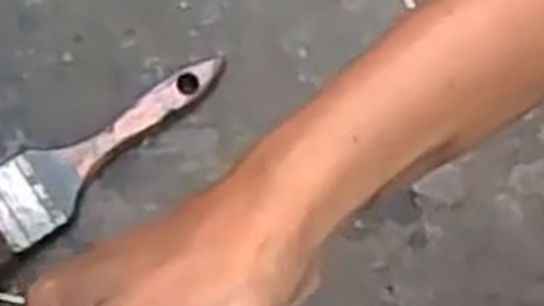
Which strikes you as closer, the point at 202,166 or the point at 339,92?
the point at 339,92

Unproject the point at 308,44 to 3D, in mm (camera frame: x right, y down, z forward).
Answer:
(20, -60, 663)

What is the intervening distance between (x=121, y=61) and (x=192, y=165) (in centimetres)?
7.0

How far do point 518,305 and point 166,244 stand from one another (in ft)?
1.089

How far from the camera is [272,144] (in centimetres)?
36.8

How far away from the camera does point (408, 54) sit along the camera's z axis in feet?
1.203

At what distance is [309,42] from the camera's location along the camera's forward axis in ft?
2.178

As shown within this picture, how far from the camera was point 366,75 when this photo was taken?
1.205 feet

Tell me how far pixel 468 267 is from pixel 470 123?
0.278 m

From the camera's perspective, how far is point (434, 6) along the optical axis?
1.232ft

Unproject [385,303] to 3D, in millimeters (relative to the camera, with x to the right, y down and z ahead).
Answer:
(61, 81, 639)

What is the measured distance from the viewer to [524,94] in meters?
0.384

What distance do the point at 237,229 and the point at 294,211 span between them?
0.71 inches

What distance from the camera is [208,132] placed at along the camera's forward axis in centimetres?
65.4

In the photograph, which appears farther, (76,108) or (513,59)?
(76,108)

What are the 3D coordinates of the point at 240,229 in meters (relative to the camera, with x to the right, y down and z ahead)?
(-0.009, 0.023, 0.357)

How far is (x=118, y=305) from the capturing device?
34.6 centimetres

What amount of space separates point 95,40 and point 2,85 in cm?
5.8

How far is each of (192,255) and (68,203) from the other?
29.3 centimetres

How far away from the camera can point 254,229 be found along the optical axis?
1.169 feet

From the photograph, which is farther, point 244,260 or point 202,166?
point 202,166
